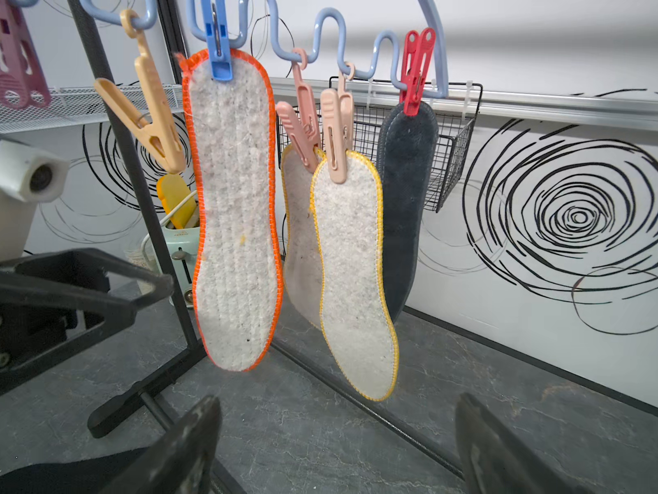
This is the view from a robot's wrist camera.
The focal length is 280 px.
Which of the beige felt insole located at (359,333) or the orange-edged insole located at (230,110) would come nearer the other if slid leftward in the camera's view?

the beige felt insole

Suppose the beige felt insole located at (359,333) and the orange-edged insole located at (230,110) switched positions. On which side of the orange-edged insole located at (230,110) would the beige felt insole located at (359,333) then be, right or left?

left

